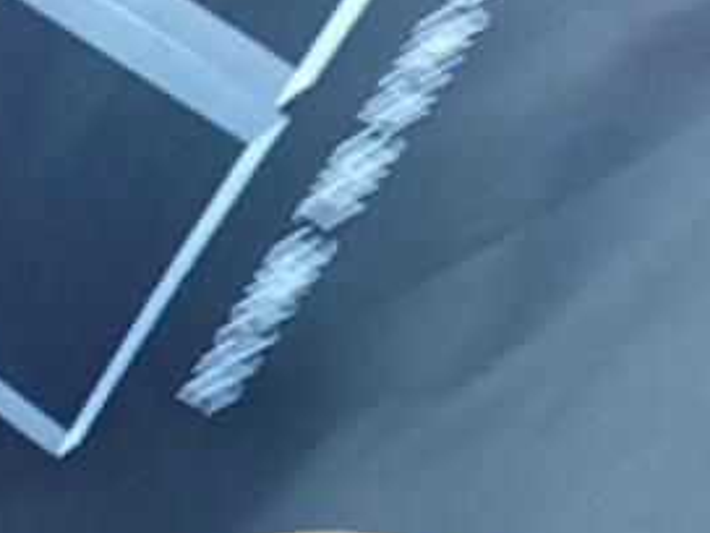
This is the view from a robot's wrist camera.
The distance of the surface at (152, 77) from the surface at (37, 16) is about 2.5 cm.
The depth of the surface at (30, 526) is 16.0 cm.
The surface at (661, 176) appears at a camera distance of 15.8 cm.
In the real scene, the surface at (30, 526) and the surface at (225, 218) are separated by 7.2 cm, point to point.
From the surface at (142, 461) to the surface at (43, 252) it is 4.3 cm.
